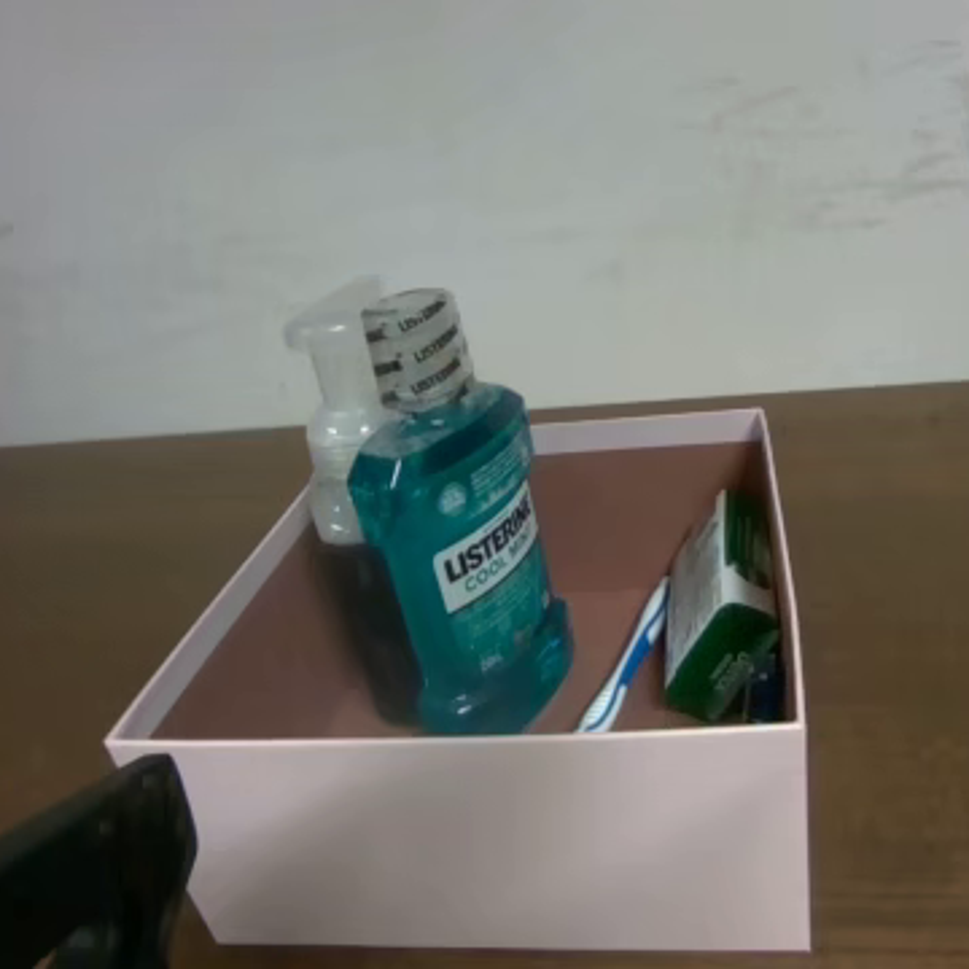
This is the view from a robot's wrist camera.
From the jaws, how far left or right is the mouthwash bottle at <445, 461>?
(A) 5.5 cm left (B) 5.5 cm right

(A) 5.5 cm left

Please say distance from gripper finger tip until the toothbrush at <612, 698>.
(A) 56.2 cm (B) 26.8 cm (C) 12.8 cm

(B) 26.8 cm

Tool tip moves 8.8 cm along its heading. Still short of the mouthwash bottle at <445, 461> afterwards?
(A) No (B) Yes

(B) Yes

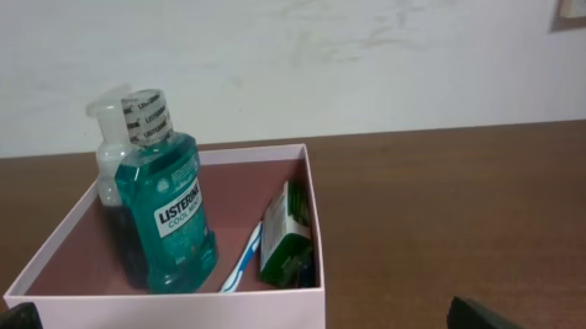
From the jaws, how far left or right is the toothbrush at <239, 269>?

0.3 cm right.

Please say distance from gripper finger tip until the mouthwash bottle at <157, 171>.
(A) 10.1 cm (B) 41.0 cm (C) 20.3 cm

(C) 20.3 cm

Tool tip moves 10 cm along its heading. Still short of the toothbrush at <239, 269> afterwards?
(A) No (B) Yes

(B) Yes

